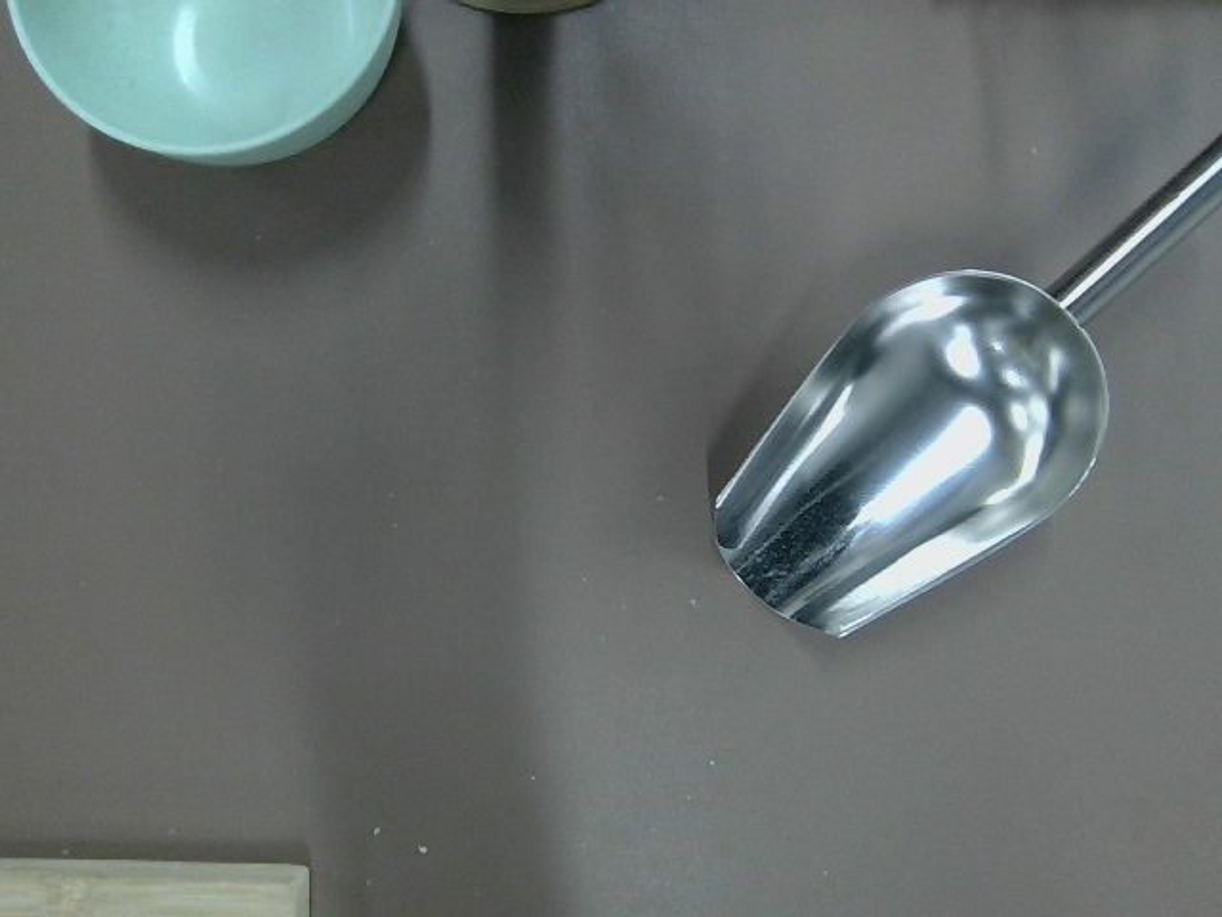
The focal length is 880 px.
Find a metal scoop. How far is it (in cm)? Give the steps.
Pixel: (917, 449)
Endpoints: (932, 278), (1061, 504)
Size in the image = √((1061 − 932)² + (504 − 278)²) = 260 px
Physical size ≈ 9.4 cm
Depth = focal length × physical size ÷ size in the image = 880 × 9.4 ÷ 260 = 31.8 cm
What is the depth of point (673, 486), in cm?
34.9
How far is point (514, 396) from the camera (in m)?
0.348
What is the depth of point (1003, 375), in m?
0.325
